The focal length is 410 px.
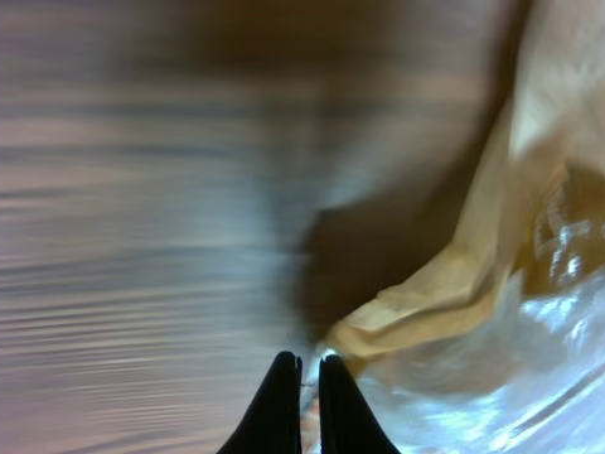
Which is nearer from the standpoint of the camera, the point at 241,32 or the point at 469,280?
the point at 241,32

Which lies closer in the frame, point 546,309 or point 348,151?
point 348,151

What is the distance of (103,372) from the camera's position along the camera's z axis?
0.14 metres

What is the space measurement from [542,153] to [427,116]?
0.099 feet

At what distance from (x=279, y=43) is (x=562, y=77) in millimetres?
60

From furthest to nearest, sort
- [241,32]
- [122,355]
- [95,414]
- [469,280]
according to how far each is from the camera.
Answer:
[95,414] → [122,355] → [469,280] → [241,32]

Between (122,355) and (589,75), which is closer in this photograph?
(589,75)

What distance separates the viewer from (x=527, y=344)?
5.14 inches

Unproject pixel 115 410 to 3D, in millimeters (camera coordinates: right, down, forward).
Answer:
(-69, 68, 155)

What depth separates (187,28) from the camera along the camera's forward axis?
7.7cm

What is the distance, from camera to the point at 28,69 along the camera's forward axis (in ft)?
0.27

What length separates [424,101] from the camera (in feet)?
0.28

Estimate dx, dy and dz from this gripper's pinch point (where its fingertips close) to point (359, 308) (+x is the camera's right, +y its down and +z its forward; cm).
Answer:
(1.3, -1.0, 3.0)

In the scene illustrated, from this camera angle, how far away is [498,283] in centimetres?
11.4

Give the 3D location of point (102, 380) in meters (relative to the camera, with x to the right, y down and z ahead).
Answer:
(-0.068, 0.053, 0.143)

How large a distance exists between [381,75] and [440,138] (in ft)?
0.07

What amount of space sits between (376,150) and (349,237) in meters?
0.03

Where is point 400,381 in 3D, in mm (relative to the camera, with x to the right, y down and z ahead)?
(33, 52, 135)

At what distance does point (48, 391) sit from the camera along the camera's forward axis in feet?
0.48

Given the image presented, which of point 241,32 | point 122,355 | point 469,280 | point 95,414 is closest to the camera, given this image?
point 241,32

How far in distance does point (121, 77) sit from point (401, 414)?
13.6 cm

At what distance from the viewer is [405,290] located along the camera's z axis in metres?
0.12

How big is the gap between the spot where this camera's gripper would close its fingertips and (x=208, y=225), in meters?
0.05

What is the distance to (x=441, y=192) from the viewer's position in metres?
0.10

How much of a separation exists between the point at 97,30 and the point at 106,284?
0.220 ft

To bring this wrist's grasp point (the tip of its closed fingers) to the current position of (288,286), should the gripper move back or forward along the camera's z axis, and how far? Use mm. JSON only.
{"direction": "forward", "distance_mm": 24}

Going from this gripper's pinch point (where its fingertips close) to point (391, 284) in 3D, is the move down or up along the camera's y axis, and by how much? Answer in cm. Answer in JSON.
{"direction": "up", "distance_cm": 1.8}
